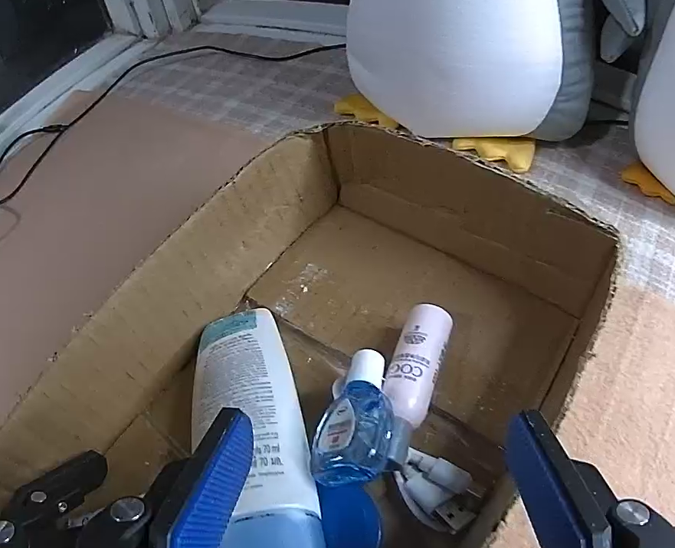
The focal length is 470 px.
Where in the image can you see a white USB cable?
(438, 488)

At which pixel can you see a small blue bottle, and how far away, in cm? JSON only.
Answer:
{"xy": [358, 428], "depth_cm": 15.4}

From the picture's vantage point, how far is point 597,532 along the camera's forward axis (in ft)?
0.202

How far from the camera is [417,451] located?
6.93 inches

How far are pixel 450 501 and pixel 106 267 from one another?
0.822 feet

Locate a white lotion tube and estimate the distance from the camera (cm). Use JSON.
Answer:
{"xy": [246, 397], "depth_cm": 17.7}

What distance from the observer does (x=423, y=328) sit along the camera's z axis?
192 mm

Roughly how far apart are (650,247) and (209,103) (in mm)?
366

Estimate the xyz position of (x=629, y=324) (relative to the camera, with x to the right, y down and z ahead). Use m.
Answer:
(0.148, 0.025, 0.208)

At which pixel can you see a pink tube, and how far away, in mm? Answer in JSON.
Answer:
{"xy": [422, 365], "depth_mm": 181}

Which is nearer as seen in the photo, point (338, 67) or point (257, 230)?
point (257, 230)

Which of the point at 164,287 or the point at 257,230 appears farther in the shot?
the point at 257,230

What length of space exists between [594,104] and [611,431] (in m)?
0.265

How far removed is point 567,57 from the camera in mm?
237

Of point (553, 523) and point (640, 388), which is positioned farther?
point (640, 388)

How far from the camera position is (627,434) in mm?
175

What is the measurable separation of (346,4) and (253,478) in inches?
17.95

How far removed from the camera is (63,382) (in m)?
0.176

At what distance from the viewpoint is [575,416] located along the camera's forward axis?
186mm

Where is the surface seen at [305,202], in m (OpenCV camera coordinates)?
(-0.018, -0.039, 0.259)

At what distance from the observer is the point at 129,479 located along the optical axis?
193 millimetres
